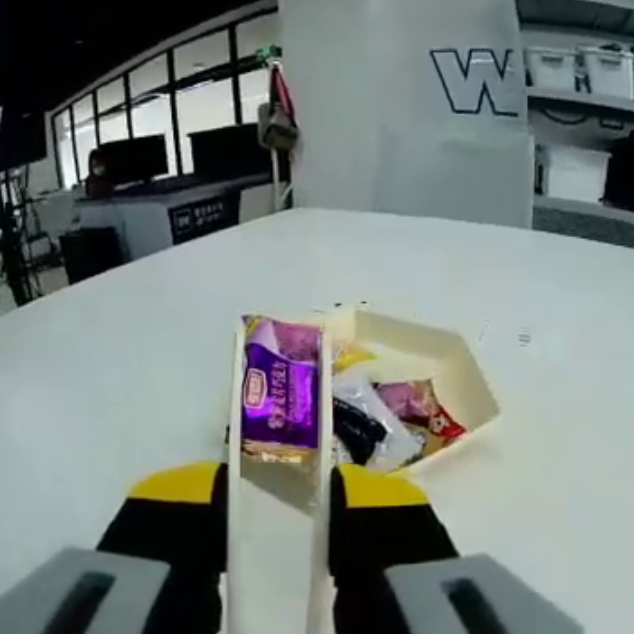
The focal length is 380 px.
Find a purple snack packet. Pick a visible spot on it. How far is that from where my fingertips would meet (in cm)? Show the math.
Where the fingertips would meet: pixel (305, 447), depth ≈ 12.8 cm
Purple snack packet: pixel (280, 351), depth ≈ 15.0 cm
Ahead = object depth − fingertip depth = 15.0 − 12.8 = 2.2 cm
Right of the fingertips ≈ -0.8 cm
Down from the fingertips ≈ -3.2 cm
Distance = √(ahead² + right² + down²) = √(2.2² + (-0.8)² + (-3.2)²) = 4.0 cm
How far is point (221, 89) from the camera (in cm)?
338.3
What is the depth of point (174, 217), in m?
2.129
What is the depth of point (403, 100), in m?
2.108
